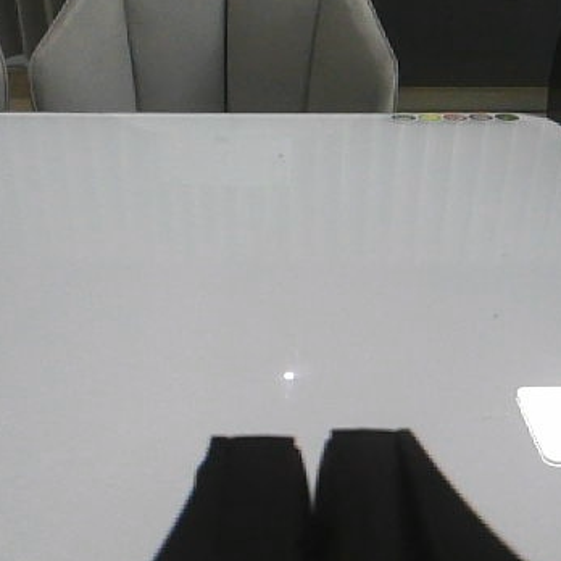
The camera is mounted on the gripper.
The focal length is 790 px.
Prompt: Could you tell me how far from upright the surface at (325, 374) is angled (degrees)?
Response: 90 degrees

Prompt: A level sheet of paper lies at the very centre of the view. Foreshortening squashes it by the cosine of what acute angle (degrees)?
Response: 61 degrees

